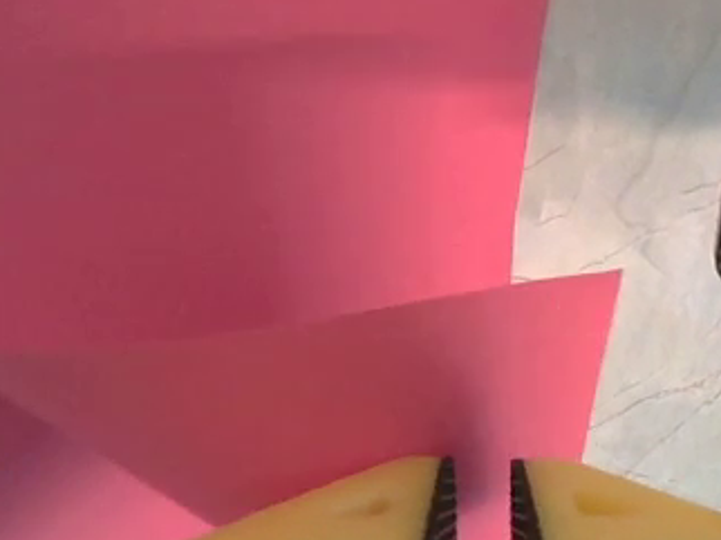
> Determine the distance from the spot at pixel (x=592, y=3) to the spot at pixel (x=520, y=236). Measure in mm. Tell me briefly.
Looks like 40 millimetres.
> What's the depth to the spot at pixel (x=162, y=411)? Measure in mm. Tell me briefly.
Somewhere near 90 millimetres.
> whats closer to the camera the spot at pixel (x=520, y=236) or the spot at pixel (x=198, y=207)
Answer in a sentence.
The spot at pixel (x=198, y=207) is the nearer one.
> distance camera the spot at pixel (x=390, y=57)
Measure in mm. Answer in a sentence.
I'd say 116 millimetres.
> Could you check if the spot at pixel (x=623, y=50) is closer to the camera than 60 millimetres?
no
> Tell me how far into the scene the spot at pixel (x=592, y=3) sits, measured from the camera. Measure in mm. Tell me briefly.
Estimated at 136 millimetres.
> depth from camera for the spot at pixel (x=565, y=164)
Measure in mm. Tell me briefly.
Roughly 142 millimetres.
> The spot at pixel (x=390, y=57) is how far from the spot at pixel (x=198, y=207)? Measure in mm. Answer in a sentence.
My estimate is 32 millimetres.
